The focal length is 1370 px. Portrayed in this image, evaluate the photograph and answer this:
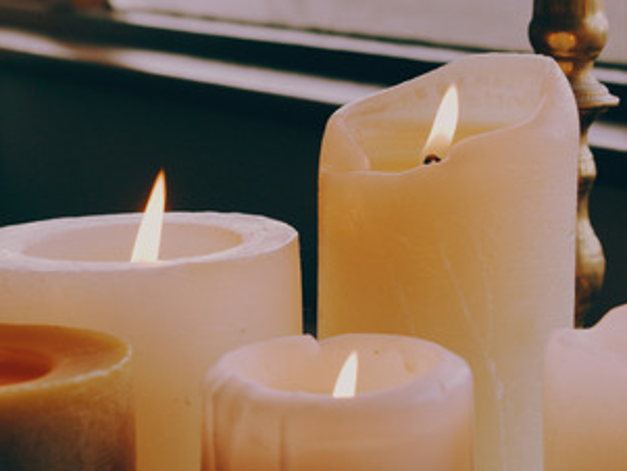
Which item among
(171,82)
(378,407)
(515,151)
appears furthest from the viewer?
(171,82)

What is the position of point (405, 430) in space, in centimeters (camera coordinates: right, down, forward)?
(2, 4, 30)

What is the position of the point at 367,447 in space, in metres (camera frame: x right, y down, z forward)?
(0.01, 0.04, 0.29)

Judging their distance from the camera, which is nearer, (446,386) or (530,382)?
(446,386)

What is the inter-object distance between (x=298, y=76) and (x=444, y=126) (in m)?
1.22

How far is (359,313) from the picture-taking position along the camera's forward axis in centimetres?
40

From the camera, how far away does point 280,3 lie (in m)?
1.99

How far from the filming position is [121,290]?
14.4 inches

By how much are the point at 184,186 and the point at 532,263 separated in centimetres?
131

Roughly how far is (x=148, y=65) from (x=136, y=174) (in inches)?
5.7

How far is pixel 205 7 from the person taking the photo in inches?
80.3

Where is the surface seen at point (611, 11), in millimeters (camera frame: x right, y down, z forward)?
(304, -230, 1420)

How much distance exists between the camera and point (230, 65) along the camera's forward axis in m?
1.74

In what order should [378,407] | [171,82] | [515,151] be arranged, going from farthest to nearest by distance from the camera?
[171,82], [515,151], [378,407]

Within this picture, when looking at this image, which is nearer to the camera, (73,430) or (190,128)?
(73,430)

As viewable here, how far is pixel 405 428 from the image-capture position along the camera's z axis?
0.98ft

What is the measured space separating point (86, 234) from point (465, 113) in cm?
13

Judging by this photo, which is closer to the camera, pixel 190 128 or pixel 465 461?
pixel 465 461

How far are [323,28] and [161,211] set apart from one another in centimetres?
132

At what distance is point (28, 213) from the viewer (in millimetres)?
2038

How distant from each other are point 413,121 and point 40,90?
5.26ft

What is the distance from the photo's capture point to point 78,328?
13.9 inches

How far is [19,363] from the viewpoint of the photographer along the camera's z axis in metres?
0.33
